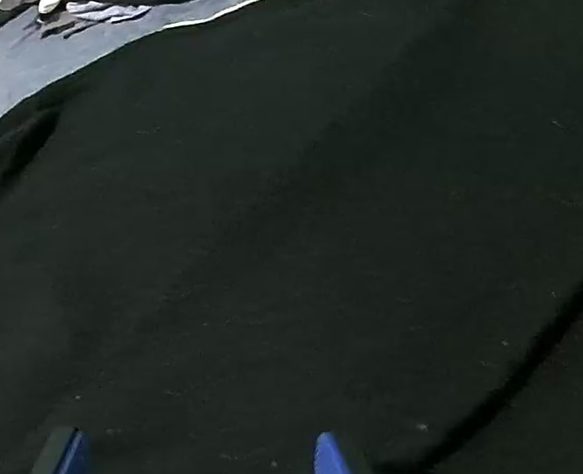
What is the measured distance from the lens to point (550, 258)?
0.526 ft

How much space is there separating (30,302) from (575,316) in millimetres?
245

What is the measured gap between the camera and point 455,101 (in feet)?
0.75

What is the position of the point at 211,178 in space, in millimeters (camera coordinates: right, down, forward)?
(-38, -29, 262)

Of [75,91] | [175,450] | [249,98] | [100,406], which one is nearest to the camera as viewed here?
[175,450]

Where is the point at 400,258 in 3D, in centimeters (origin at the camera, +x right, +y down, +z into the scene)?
(3.8, 0.7, 18.5)

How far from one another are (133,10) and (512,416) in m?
0.56

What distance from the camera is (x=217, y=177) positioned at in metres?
0.26

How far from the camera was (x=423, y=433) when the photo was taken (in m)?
0.14

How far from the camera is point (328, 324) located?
0.18m

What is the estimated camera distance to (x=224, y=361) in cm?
18.4

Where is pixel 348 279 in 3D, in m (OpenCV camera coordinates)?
(0.020, 0.014, 0.188)

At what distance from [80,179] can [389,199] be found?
0.649 ft

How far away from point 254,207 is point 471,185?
0.09 meters

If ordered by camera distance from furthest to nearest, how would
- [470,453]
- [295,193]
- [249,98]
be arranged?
[249,98] → [295,193] → [470,453]

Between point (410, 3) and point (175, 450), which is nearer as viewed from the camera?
point (175, 450)

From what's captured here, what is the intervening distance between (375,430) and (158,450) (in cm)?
7.4

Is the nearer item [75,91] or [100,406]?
[100,406]

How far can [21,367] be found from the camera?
0.23m

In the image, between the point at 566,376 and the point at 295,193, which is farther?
the point at 295,193

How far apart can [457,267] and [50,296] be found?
0.19 m

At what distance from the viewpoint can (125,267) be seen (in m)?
0.24

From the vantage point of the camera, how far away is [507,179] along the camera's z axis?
0.19 m
